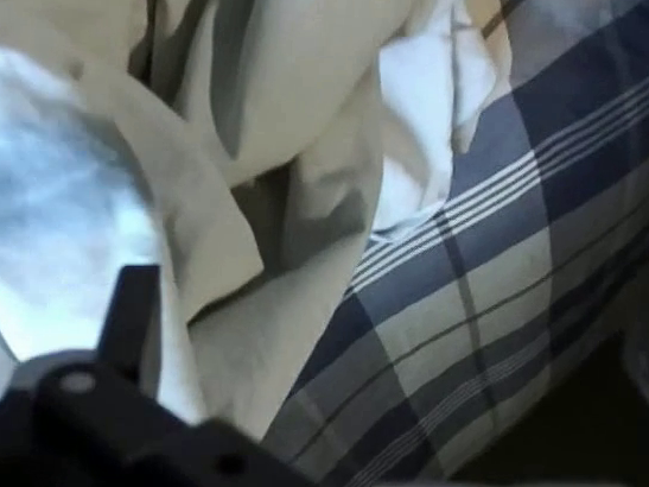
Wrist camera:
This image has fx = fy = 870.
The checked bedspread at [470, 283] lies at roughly 691 mm from the camera.
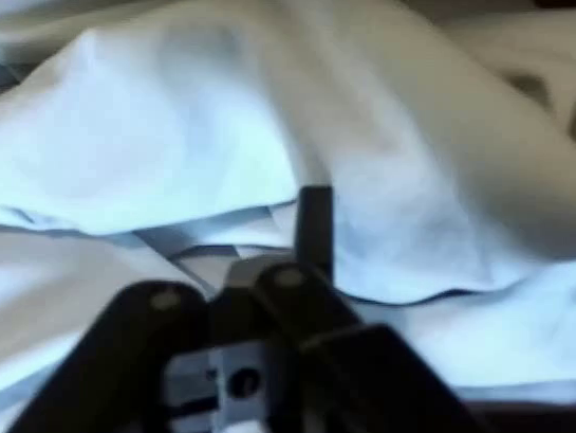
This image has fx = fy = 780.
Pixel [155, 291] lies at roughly 118 mm from the camera.
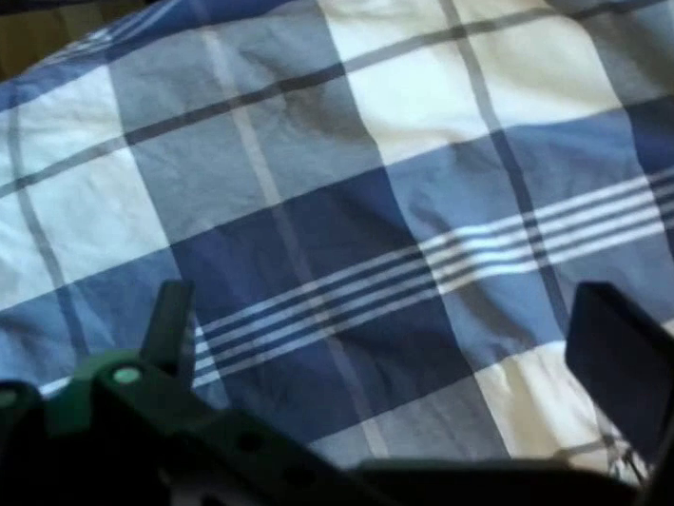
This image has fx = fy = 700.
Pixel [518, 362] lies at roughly 494 mm from the camera.
